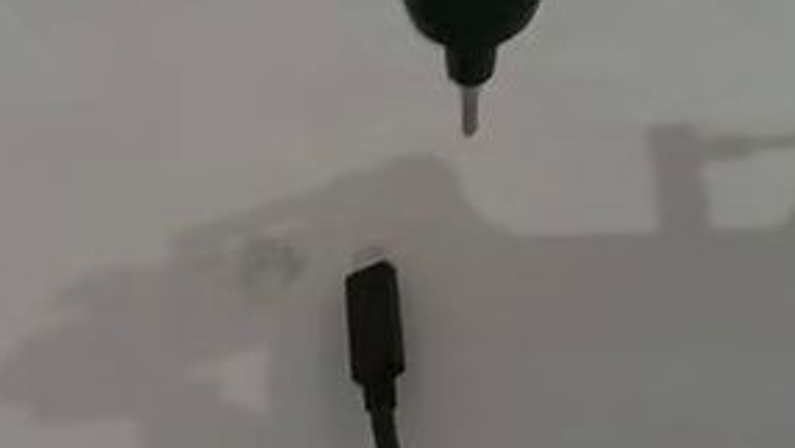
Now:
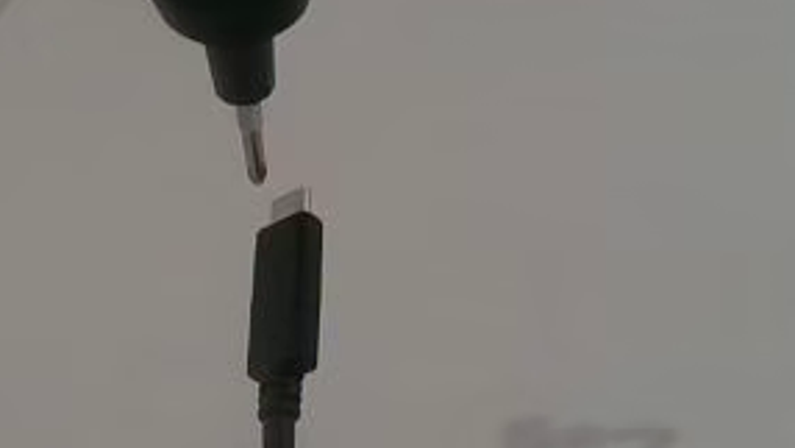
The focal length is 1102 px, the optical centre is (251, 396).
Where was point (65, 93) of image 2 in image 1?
out of view
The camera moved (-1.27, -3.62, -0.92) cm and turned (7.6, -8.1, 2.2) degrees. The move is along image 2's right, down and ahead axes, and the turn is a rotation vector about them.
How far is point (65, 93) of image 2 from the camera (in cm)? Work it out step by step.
In image 1: out of view, so can't triangulate
Depth by eye ~ 44.7 cm
